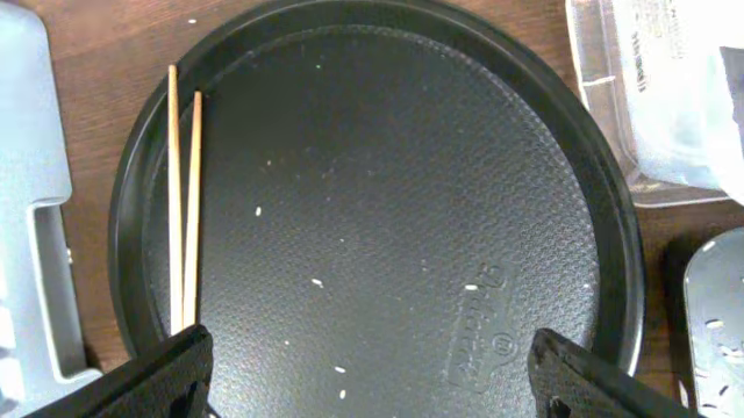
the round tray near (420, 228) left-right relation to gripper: Right.
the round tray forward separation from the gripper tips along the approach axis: 139 mm.
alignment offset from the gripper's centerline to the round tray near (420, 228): 31 mm to the right, then 39 mm down.
